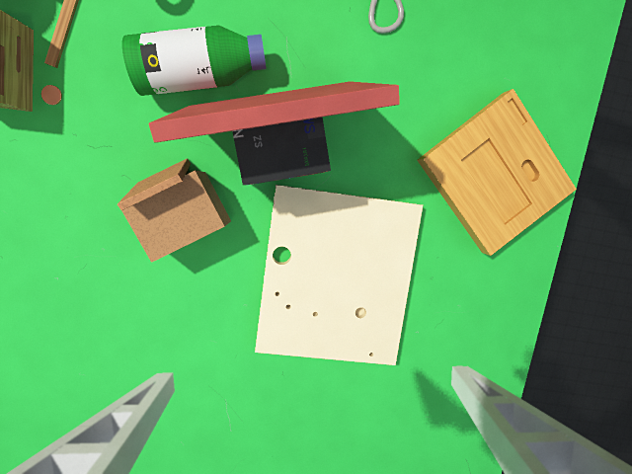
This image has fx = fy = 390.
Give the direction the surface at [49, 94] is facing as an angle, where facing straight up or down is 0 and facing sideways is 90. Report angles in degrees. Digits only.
0
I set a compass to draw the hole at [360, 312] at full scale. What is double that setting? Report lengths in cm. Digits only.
1.2
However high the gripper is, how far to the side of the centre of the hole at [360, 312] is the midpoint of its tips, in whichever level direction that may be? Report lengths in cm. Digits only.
10.5
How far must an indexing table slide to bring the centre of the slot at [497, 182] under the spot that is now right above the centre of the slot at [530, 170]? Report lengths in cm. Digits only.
3.8
